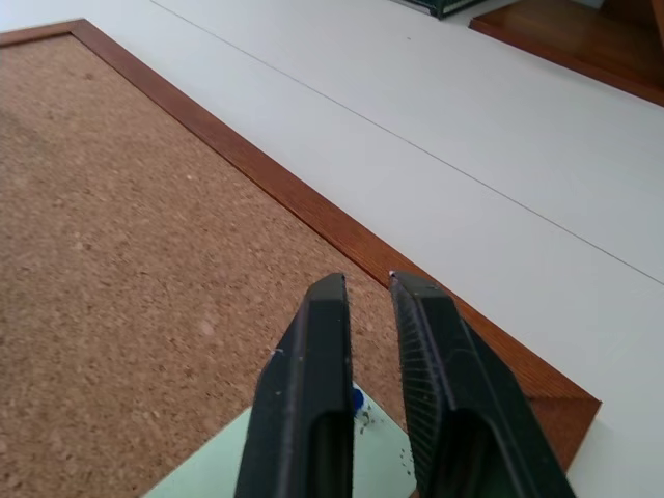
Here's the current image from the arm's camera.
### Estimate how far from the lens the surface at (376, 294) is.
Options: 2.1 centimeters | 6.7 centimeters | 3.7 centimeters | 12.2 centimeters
12.2 centimeters

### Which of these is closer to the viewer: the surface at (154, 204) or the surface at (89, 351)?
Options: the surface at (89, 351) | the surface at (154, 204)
the surface at (89, 351)

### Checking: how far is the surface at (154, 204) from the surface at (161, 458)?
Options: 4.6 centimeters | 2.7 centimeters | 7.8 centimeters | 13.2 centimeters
7.8 centimeters

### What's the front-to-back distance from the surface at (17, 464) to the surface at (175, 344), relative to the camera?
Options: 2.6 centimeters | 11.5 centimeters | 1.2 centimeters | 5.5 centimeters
2.6 centimeters

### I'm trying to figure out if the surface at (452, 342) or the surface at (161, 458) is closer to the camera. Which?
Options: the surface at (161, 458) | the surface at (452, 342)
the surface at (452, 342)

